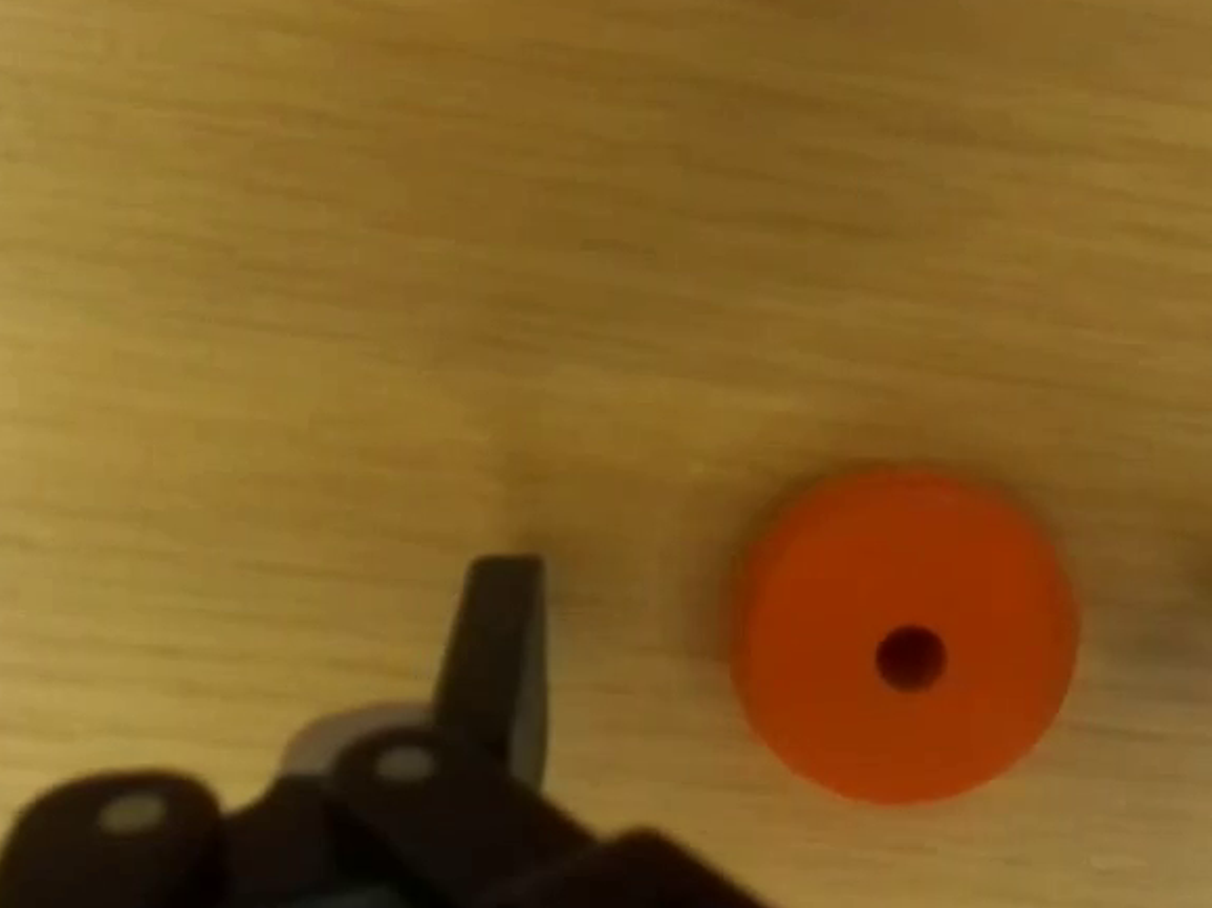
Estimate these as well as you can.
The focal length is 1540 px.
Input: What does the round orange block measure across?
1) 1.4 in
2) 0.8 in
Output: 1
